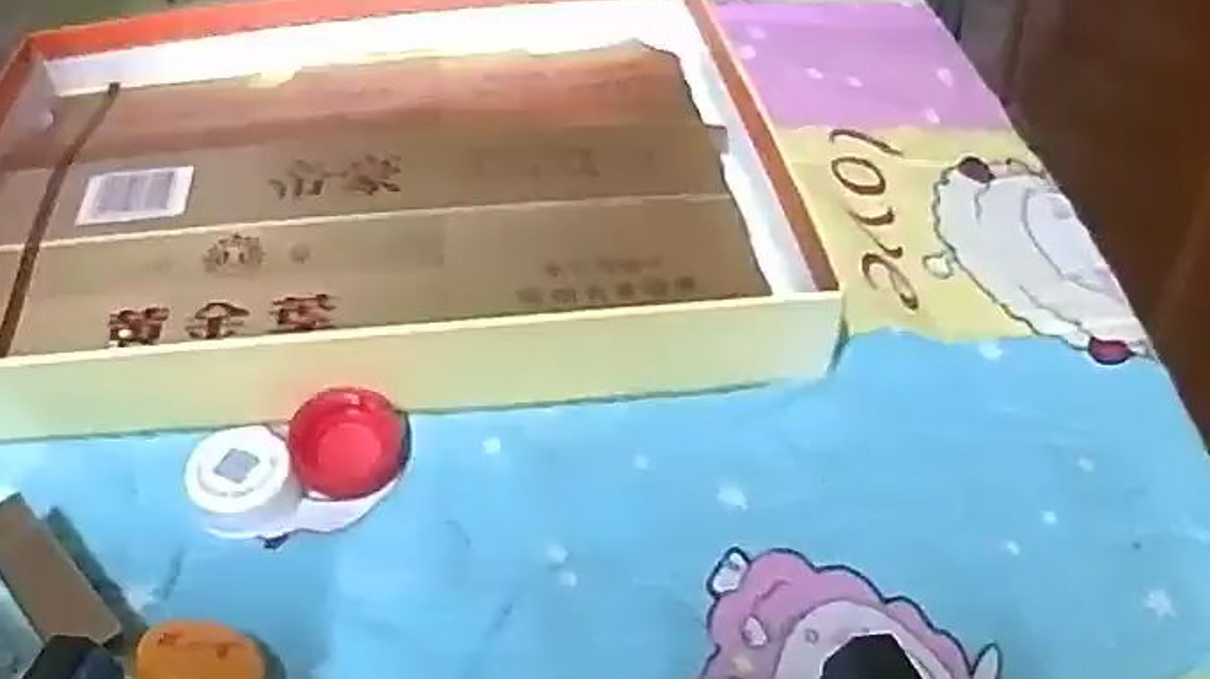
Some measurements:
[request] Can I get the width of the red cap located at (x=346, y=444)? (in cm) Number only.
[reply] 3.3
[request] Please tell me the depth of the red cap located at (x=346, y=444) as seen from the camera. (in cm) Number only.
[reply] 29.8
